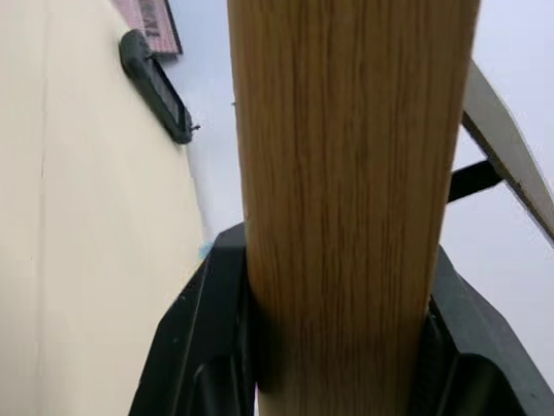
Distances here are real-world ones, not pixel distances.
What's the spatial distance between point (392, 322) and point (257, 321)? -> 22 mm
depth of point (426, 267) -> 61 mm
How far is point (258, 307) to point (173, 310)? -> 14 mm
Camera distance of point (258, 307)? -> 68 mm
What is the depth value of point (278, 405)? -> 75 mm
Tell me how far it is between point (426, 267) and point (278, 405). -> 38 mm
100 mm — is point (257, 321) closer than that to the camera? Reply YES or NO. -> YES
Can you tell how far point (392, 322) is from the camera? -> 64 mm
